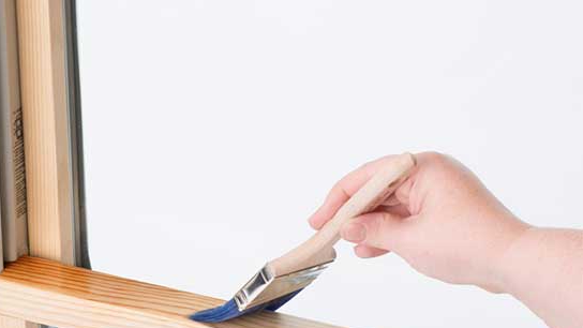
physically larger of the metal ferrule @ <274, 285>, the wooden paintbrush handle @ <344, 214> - The wooden paintbrush handle
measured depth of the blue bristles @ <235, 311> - 1.23 m
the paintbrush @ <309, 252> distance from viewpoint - 1.21 m
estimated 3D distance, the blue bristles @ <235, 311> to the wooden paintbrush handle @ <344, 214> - 0.11 m
